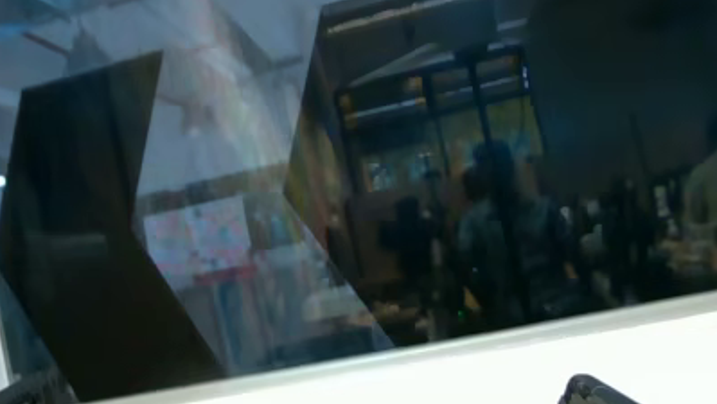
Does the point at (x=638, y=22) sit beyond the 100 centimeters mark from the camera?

no

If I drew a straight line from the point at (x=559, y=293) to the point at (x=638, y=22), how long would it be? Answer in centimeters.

approximately 30.7 centimeters

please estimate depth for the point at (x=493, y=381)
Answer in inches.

approximately 25.7 inches

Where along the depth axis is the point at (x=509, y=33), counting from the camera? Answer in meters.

approximately 0.668 meters

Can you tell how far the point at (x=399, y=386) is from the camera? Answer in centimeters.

approximately 66.2 centimeters

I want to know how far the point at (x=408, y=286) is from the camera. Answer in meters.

approximately 0.687 meters

